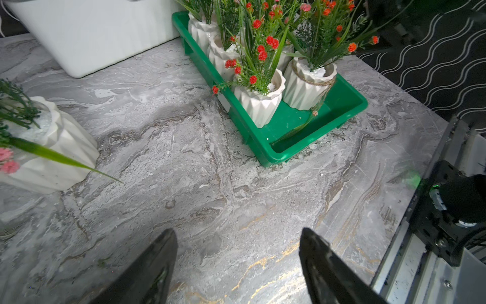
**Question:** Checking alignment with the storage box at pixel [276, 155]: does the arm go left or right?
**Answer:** right

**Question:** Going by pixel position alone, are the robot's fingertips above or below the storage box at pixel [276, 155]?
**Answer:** Below.

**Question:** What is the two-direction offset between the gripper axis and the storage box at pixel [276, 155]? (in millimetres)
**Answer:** 50 right and 31 down

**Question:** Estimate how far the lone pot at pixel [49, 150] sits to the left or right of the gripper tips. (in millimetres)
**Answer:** 175 left

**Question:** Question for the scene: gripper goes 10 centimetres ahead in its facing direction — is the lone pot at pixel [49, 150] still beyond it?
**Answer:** No.

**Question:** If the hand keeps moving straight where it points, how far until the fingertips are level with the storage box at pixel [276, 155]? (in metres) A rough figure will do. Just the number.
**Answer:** 0.14

